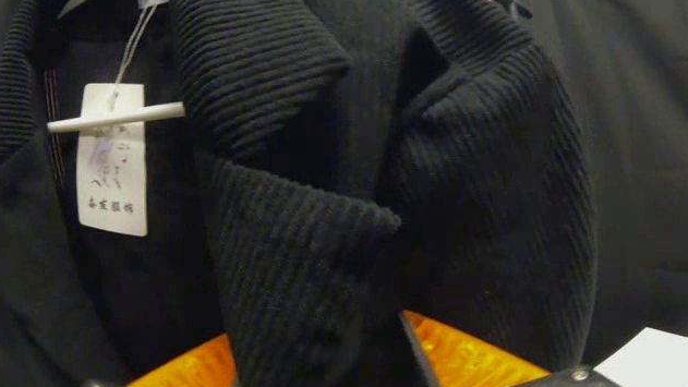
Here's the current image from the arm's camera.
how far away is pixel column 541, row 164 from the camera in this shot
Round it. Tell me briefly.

From the lens, pixel column 541, row 164 is about 12cm away.

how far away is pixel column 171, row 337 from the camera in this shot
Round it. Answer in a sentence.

The camera sees pixel column 171, row 337 at a depth of 19cm.

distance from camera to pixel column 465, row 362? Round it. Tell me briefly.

Pixel column 465, row 362 appears at a camera distance of 9cm.

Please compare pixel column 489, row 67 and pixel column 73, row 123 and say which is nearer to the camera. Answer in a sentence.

For pixel column 489, row 67 versus pixel column 73, row 123, closer to the camera is pixel column 489, row 67.

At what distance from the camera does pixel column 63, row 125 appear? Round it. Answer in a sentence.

The range from the camera to pixel column 63, row 125 is 15cm.

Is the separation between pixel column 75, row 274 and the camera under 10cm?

No.

